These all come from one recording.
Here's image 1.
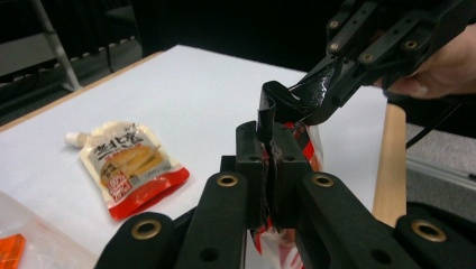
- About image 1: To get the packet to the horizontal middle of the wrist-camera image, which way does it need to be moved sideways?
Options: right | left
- right
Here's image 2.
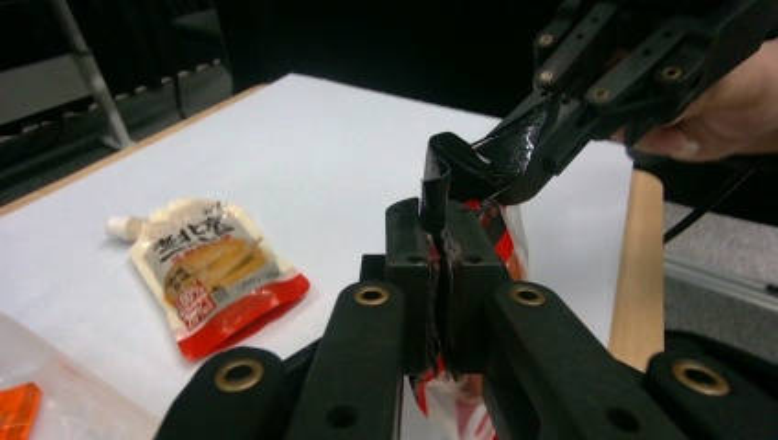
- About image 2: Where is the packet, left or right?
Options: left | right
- left
